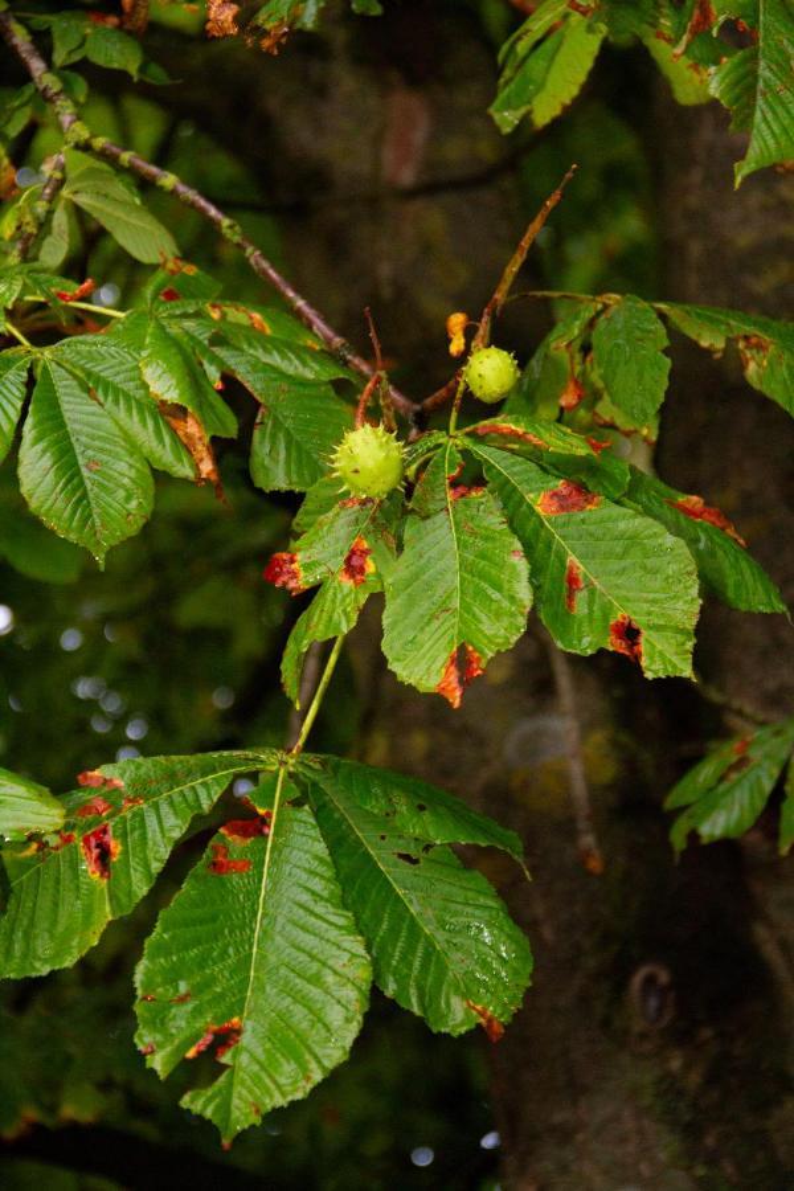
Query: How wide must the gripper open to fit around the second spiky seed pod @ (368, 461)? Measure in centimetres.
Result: Somewhere near 4 cm.
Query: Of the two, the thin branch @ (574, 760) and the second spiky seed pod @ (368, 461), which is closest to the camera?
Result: The second spiky seed pod is nearer the lens.
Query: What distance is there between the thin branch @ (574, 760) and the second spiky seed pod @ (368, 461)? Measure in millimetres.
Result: ~619 mm
